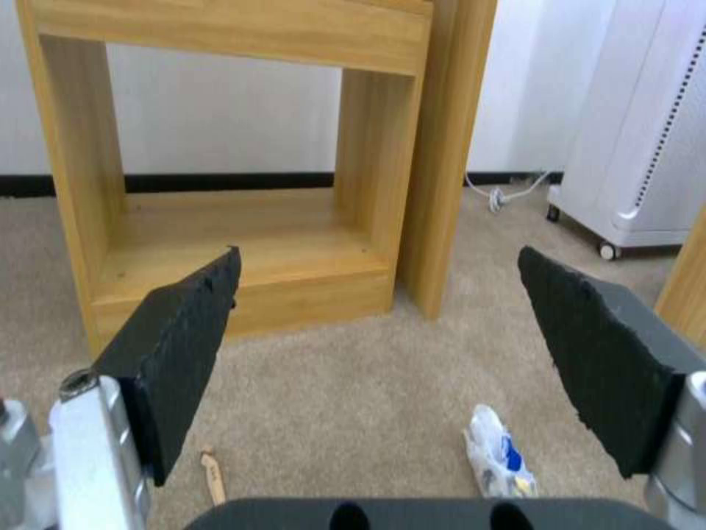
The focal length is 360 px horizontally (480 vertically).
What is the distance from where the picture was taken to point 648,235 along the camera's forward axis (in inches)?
45.42

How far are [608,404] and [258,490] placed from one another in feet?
1.661

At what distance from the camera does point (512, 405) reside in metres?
0.708

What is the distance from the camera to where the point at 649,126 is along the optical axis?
100.4 cm

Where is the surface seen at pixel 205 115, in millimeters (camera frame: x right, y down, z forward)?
(-476, -359, 1139)

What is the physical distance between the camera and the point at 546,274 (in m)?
0.114

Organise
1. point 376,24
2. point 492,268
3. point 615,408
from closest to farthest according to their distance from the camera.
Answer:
point 615,408 < point 376,24 < point 492,268

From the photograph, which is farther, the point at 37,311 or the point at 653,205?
the point at 653,205

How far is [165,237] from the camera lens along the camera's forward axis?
0.757 metres

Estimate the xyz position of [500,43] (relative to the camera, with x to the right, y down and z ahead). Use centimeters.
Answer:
(57.9, -65.6, 139.7)

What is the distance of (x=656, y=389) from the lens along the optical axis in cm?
7.5

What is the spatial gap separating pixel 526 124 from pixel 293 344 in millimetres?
1358

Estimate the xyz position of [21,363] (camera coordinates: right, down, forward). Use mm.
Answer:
(-529, 117, 563)

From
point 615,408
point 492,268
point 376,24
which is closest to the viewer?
point 615,408

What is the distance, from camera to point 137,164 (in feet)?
3.707

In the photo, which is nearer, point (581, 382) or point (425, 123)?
point (581, 382)

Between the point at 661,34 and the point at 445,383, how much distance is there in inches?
37.11

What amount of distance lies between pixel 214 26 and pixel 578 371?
565 mm

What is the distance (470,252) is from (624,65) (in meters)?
0.604

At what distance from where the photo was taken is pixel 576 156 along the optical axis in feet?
4.016

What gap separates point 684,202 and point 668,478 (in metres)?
1.469

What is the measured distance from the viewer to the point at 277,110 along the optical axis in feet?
3.952
